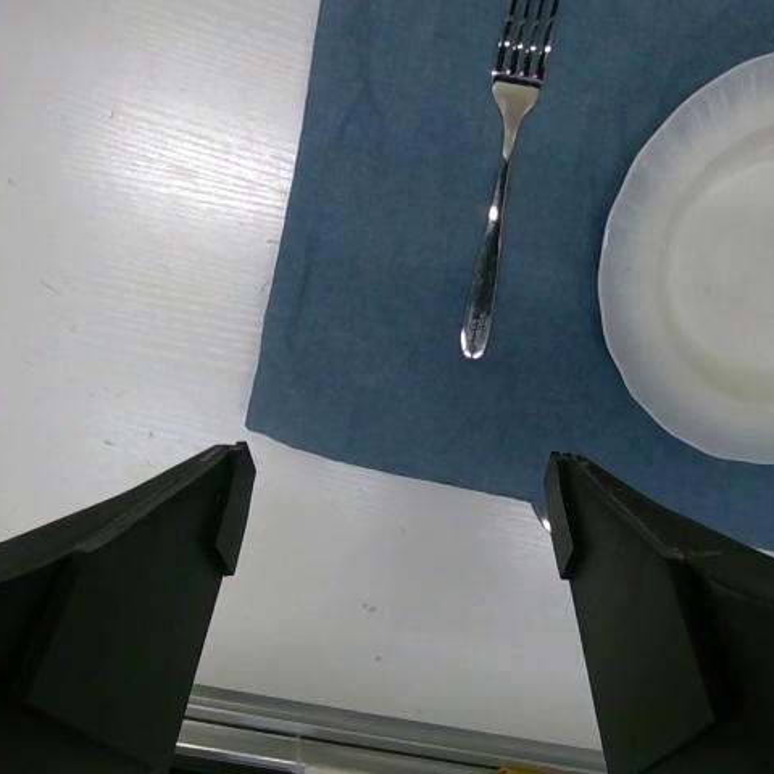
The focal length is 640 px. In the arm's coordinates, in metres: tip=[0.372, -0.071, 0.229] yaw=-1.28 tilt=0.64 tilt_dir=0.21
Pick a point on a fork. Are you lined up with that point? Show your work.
Fork: pixel (494, 212)
Spot straight below the gripper: (388, 332)
Error right in the picture ≈ 0.057 m
Error up in the picture ≈ 0.064 m
Picture right, in the arm's axes = (cos(yaw), sin(yaw)) = (cos(-1.28), sin(-1.28)) = (0.287, -0.958)
Picture up, in the arm's axes = (-sin(yaw), cos(yaw)) = (0.958, 0.287)
Move = error right * picture right + error up * picture up = 0.057 * (0.287, -0.958) + 0.064 * (0.958, 0.287) = (0.078, -0.036) m
Goal = tip + move = (0.372, -0.071) + (0.078, -0.036) = (0.450, -0.107) m
Length of the move = sqrt(0.078^2 + (-0.036)^2) = 0.086 m
Lined up (within 0.02 m)? 0.086 >= 0.02, so no
